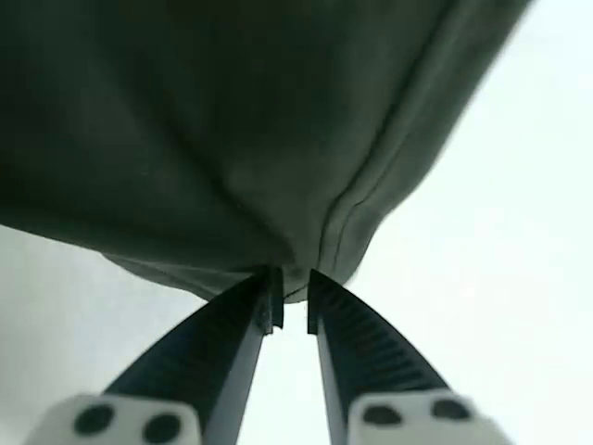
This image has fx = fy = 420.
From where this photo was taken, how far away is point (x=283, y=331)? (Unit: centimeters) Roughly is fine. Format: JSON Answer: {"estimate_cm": 17}
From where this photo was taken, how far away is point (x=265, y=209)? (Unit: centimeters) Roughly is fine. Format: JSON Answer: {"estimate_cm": 15}
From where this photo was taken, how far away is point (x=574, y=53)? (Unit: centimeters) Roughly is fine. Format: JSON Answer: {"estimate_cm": 13}
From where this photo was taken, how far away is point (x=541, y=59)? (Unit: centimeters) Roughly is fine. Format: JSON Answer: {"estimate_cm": 13}
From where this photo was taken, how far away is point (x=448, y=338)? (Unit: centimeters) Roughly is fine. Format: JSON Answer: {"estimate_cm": 17}
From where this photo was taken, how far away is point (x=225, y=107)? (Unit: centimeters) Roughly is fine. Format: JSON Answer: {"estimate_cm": 14}
